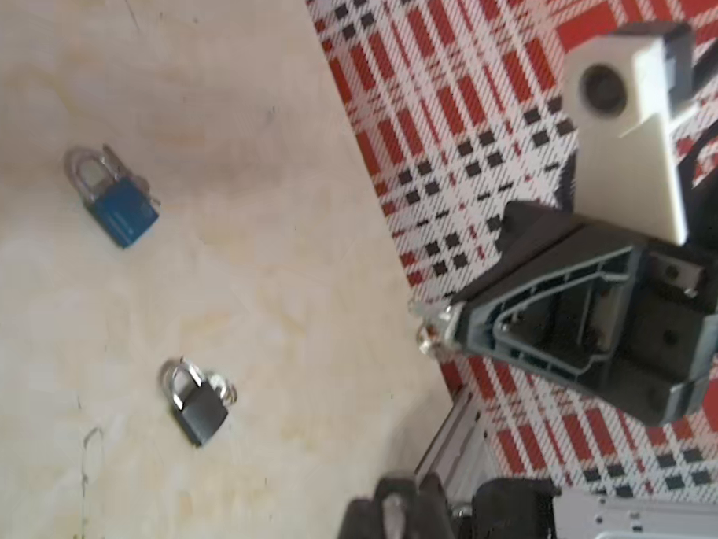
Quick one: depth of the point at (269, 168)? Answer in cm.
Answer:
54.2 centimetres.
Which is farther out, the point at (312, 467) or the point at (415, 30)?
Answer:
The point at (415, 30).
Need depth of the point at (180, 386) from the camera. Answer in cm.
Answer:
37.3 centimetres.
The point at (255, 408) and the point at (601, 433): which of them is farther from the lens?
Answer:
The point at (601, 433).
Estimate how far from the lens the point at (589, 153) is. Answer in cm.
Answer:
22.3 centimetres.
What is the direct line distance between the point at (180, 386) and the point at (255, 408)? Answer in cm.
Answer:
7.4 centimetres.
